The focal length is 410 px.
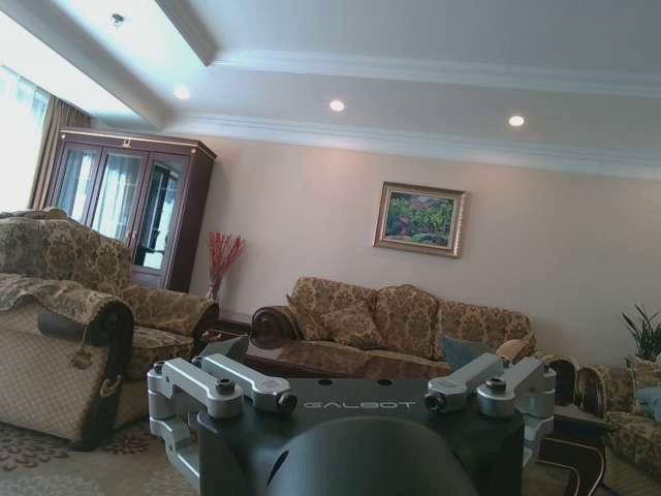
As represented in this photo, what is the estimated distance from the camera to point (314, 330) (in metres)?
3.16

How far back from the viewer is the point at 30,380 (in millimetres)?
1768

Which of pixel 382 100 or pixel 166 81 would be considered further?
pixel 166 81

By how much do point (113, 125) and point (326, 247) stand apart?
114.30 inches

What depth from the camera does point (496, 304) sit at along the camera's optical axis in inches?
144.76

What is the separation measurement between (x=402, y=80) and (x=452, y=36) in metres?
0.48

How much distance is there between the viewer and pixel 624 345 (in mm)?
3448

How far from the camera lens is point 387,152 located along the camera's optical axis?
13.231 ft

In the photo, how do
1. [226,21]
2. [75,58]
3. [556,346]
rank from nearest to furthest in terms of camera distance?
[226,21] < [75,58] < [556,346]

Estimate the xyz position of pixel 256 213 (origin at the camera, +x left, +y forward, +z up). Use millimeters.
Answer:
(701, 4161, 382)

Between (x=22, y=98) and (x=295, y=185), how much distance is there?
2.79 m

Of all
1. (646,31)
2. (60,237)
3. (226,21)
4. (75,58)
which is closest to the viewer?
(60,237)

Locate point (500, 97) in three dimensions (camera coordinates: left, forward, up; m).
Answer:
(-1.363, 3.127, 1.189)

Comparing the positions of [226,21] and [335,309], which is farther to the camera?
[335,309]

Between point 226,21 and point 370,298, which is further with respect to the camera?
point 370,298

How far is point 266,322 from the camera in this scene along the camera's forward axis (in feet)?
9.98

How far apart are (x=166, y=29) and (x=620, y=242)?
4.14m

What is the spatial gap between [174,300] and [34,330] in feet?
3.16

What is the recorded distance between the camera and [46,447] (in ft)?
5.59

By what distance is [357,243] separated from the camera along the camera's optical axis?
12.980 ft

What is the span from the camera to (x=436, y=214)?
152.10 inches

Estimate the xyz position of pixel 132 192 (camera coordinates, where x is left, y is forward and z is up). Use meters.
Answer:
(1.905, 3.998, 0.574)

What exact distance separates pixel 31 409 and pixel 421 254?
3108 mm
